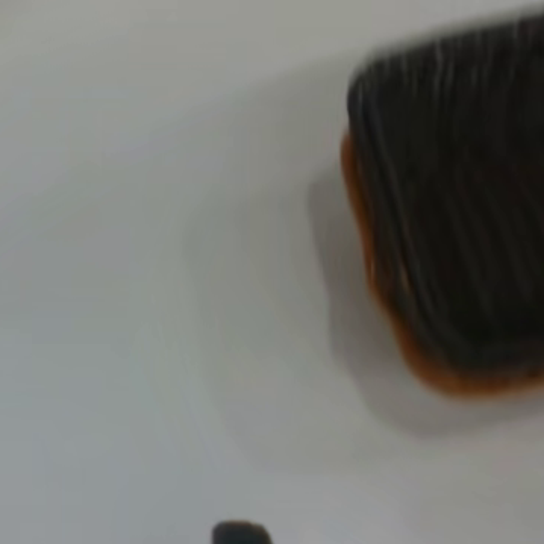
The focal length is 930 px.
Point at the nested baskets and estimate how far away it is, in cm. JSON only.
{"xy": [493, 200], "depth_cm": 60.0}
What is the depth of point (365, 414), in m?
0.61
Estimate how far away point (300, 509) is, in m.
0.59
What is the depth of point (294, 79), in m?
0.69
